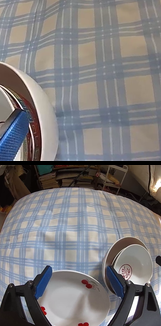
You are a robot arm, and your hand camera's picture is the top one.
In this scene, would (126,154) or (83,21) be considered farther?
(83,21)

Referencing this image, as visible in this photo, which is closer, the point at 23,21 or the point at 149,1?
the point at 149,1

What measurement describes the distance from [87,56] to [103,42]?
24mm

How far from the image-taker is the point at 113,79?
0.187 meters

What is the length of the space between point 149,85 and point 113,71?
0.130ft

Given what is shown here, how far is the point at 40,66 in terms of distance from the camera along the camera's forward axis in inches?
8.48

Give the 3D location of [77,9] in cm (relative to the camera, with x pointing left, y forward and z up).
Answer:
(0.5, 22.3, 9.0)

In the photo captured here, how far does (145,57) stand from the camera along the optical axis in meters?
0.182

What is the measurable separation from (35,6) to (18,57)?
85 millimetres

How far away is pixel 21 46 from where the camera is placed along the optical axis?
0.789 ft

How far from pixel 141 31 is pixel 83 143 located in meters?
0.135

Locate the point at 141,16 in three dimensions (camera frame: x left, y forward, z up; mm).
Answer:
(-71, 197, 73)

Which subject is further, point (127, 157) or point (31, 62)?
point (31, 62)

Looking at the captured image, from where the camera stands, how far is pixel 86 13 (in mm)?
220

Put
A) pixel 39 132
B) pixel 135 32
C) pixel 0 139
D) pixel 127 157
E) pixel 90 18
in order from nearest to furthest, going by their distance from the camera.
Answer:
pixel 0 139 → pixel 39 132 → pixel 127 157 → pixel 135 32 → pixel 90 18

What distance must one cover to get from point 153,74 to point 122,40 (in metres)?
0.052

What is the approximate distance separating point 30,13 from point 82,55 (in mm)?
118

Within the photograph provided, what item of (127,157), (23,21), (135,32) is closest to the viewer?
(127,157)

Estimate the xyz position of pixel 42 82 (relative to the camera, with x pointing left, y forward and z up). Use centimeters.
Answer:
(4.4, 20.9, -0.3)

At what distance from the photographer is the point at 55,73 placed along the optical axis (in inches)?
8.13

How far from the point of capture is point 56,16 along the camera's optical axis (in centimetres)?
23.1

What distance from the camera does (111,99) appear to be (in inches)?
7.21

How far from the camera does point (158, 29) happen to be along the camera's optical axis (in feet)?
0.608
